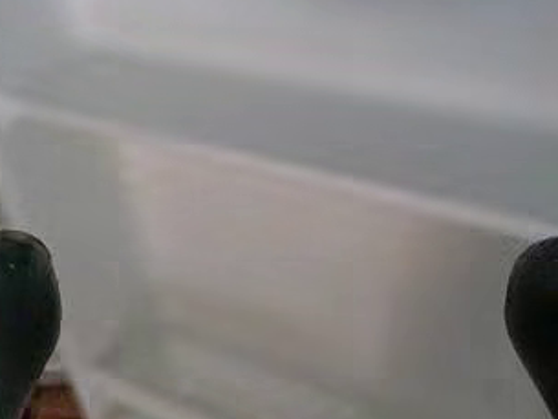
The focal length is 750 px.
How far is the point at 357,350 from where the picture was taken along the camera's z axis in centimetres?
49.9

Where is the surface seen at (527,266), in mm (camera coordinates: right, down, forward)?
(33, 8, 101)

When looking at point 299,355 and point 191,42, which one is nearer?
point 191,42

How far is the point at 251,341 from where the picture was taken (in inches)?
21.80

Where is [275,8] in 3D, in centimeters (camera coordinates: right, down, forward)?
(-0.3, -9.6, 35.6)

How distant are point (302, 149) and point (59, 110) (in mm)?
140

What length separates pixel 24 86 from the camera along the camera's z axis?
1.340ft

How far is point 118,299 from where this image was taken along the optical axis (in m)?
0.54

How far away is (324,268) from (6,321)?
37.7 centimetres

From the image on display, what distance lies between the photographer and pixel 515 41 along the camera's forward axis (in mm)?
307

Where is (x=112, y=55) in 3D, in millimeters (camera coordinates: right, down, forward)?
(-97, -88, 425)

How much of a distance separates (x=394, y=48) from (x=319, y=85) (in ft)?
0.15

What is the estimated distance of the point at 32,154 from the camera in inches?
16.73

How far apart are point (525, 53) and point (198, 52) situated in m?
0.17

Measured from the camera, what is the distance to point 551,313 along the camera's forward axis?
0.09 meters

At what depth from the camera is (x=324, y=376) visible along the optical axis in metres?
0.54

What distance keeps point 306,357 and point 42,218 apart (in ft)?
0.69

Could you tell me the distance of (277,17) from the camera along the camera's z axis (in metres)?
0.36

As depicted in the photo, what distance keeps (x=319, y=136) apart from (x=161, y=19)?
112 millimetres
